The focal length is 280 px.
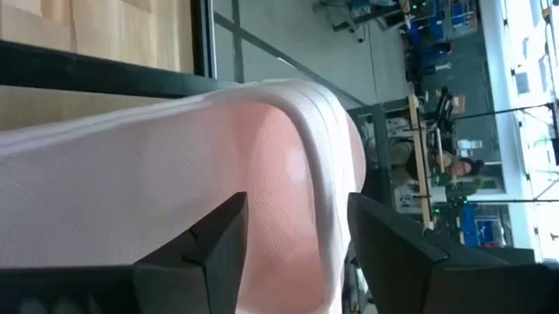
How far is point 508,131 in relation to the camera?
3.684m

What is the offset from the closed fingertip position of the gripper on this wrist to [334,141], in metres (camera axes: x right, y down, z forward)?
(0.012, -0.024, 0.007)

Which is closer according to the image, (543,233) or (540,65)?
(543,233)

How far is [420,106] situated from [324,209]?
2948 millimetres

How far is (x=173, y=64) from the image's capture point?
343 mm

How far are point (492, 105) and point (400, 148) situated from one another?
8.094 ft

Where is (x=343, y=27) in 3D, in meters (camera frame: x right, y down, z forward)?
(0.797, -1.571, 3.481)

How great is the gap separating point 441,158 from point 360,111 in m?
0.890

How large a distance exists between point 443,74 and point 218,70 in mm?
4245

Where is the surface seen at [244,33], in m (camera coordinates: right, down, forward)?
(-0.229, -0.821, 1.913)

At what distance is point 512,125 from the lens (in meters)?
3.658

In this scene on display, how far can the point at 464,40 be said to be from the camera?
444.4 centimetres

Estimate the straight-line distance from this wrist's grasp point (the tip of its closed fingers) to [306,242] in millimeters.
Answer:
41

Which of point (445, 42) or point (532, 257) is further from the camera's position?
point (445, 42)

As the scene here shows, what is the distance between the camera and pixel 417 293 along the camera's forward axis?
6.6 centimetres

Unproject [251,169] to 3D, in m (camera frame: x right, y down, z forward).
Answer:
(-0.014, 0.007, 0.147)

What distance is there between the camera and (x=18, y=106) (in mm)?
212

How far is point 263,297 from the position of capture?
0.441 feet

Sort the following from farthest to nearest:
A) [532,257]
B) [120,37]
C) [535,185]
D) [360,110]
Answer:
[535,185] > [360,110] > [532,257] > [120,37]

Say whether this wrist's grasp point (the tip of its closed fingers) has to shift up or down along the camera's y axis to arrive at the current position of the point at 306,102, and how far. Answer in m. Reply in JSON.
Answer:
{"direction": "up", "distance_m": 0.039}

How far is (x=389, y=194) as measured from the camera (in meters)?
2.380

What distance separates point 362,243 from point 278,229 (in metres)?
0.057

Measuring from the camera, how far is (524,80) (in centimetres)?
374.5

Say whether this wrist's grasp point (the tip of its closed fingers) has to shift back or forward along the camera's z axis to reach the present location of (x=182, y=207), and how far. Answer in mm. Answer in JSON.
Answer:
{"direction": "forward", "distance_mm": 42}

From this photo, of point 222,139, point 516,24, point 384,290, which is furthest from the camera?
point 516,24

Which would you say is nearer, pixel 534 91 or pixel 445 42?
pixel 534 91

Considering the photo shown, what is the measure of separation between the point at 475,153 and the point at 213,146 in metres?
4.610
